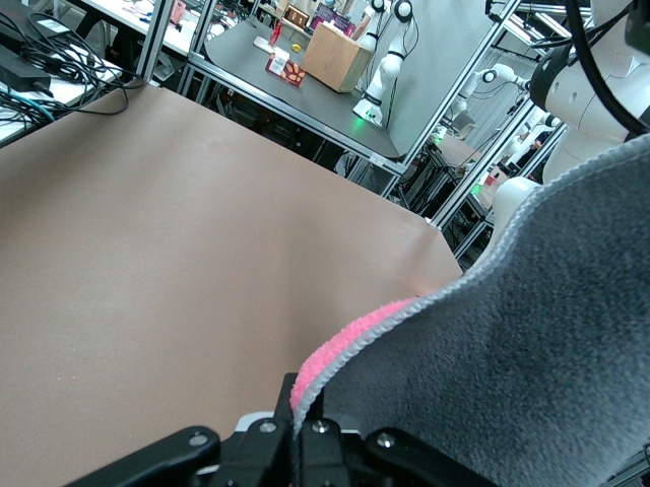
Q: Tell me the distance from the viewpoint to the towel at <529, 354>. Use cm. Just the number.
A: 17.5
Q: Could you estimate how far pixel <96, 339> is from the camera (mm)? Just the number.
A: 516
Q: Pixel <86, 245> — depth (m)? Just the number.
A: 0.628
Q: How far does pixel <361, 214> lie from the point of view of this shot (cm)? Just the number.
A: 128.5
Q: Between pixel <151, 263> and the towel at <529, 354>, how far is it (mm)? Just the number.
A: 628
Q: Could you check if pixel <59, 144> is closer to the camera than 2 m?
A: Yes
